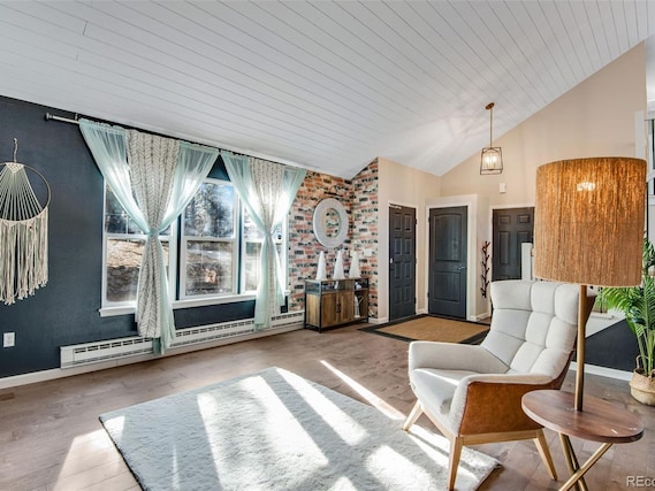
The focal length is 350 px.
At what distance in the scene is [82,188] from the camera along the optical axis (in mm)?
3470

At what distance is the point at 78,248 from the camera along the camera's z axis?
11.3 feet

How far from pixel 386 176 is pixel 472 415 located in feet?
14.9

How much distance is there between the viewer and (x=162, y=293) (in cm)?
383

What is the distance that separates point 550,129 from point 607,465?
5317 mm

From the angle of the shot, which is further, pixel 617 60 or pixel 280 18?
pixel 617 60

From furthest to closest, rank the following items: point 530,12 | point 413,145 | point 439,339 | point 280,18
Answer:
1. point 413,145
2. point 439,339
3. point 530,12
4. point 280,18

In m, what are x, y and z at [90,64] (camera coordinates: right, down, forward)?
(-1.94, -1.48, 2.91)

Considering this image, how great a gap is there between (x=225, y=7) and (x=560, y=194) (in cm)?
269

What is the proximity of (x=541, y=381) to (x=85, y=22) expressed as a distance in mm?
3750

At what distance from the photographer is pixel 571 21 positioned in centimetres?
408

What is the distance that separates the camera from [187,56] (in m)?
3.04

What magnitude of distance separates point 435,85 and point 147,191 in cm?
361

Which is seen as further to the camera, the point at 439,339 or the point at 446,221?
the point at 446,221

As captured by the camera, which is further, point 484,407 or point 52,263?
point 52,263

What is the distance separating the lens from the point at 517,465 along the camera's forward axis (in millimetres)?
2021

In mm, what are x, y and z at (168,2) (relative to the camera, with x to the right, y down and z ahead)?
(-1147, -1755, 2563)

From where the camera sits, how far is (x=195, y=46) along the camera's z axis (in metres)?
2.96

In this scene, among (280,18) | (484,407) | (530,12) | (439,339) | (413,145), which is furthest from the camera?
(413,145)

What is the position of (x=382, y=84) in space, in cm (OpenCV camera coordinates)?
(64, -187, 407)

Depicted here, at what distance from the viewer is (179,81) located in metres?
3.28

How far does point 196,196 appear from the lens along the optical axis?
14.3 feet

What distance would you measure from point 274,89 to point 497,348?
3.18 metres
